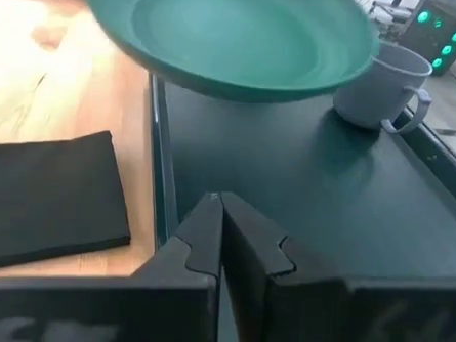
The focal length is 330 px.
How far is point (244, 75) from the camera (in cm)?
28.6
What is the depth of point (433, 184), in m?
0.375
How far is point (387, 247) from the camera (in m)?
0.290
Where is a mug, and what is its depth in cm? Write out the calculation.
Position in the image: (371, 100)
Opposite edges: (361, 126), (421, 58)
Size in pixels = √((421 − 361)² + (126 − 58)²) = 91 px
Actual size ≈ 10.8 cm
Depth = focal length × actual size ÷ size in pixels = 330 × 10.8 ÷ 91 = 39.2 cm
